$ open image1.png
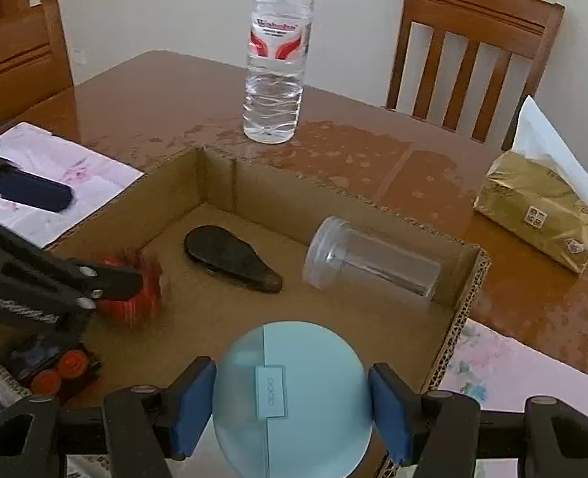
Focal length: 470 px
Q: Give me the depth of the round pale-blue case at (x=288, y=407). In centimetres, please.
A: 11.9 cm.
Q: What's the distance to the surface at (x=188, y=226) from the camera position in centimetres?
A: 39.1 cm.
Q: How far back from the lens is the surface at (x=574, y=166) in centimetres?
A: 35.3 cm.
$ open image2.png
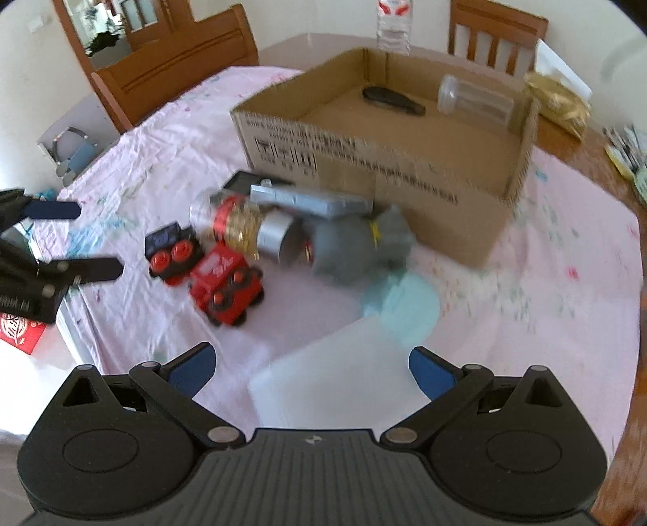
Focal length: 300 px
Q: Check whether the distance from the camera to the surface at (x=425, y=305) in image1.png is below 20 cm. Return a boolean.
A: False
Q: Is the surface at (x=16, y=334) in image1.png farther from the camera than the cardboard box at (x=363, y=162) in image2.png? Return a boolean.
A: True
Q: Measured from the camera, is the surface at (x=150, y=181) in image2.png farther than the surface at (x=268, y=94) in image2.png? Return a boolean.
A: True
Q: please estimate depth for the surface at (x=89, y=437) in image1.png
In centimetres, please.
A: 8.4 cm.
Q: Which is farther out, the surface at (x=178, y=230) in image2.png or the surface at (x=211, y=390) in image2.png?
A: The surface at (x=178, y=230) in image2.png.
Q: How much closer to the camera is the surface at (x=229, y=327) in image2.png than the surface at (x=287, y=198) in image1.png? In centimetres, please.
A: 15.3 cm.
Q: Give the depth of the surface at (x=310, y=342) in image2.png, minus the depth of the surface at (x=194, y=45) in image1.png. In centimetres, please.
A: -126.7 cm.
